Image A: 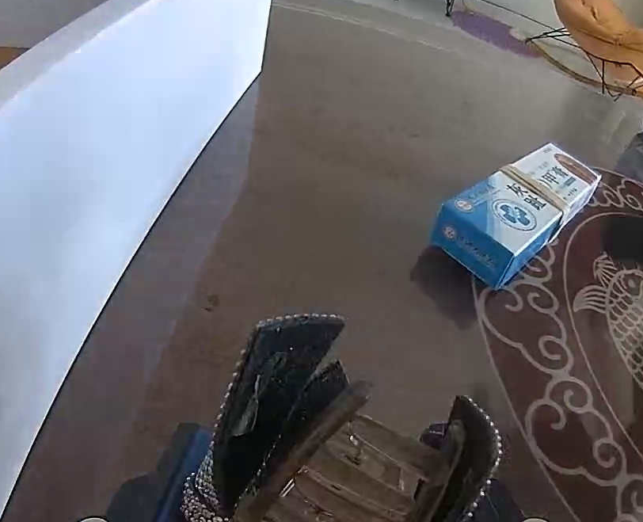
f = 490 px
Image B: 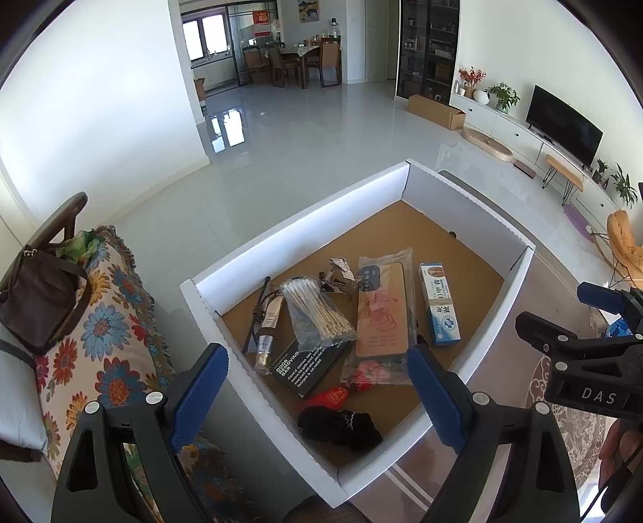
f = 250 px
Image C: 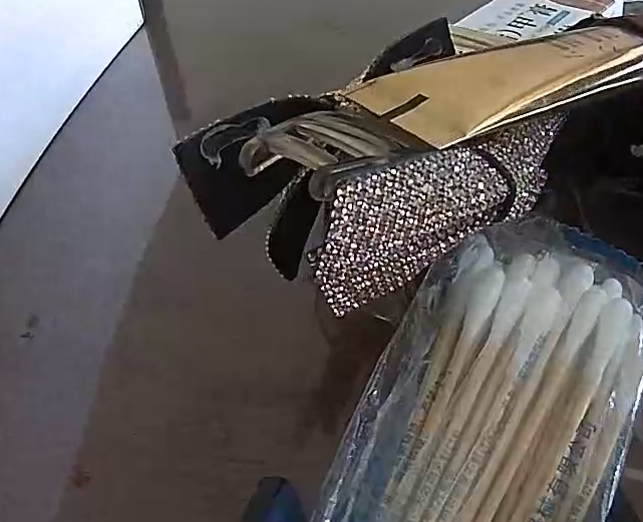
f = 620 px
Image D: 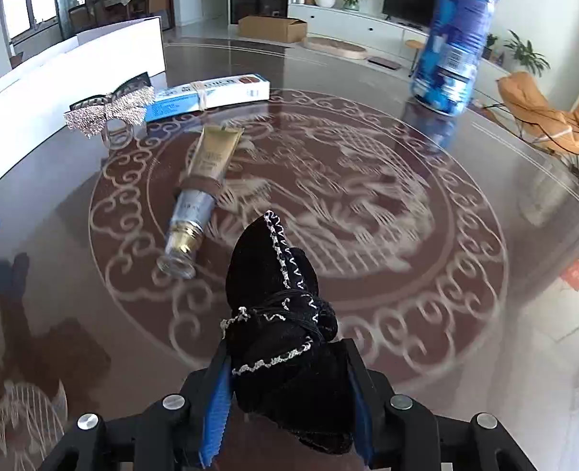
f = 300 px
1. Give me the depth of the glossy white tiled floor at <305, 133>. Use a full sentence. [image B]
The camera sees the glossy white tiled floor at <305, 133> at a depth of 188.6 cm.
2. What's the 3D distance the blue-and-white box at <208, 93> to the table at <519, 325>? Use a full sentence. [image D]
Between the blue-and-white box at <208, 93> and the table at <519, 325>, the distance is 34.9 cm.
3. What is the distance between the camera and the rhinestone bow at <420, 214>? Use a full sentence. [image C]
The distance from the camera to the rhinestone bow at <420, 214> is 10.4 cm.
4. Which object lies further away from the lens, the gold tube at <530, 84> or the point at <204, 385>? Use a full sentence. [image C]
Seen from the camera, of the gold tube at <530, 84> and the point at <204, 385> the further one is the point at <204, 385>.
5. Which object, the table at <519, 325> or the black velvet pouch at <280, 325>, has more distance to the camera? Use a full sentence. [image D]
Of the table at <519, 325> and the black velvet pouch at <280, 325>, the one farther from the camera is the table.
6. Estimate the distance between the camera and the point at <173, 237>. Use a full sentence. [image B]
From the lens, the point at <173, 237> is about 117.8 cm away.
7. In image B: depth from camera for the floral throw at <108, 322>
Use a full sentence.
In camera coordinates, the floral throw at <108, 322> has a depth of 44.6 cm.
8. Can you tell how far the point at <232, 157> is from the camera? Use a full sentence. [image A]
The point at <232, 157> sits 24.1 cm from the camera.
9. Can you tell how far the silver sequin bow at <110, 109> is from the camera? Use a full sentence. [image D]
The picture puts the silver sequin bow at <110, 109> at a depth of 21.0 cm.
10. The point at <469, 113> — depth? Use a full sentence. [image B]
Along the camera's viewing axis, the point at <469, 113> is 190.2 cm out.
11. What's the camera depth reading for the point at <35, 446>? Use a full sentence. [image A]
The point at <35, 446> lies at roughly 12.8 cm from the camera.
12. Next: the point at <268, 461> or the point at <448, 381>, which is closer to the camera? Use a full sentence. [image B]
Checking the point at <268, 461> against the point at <448, 381>, the one with less depth is the point at <448, 381>.
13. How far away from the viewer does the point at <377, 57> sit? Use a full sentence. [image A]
From the lens, the point at <377, 57> is about 36.3 cm away.
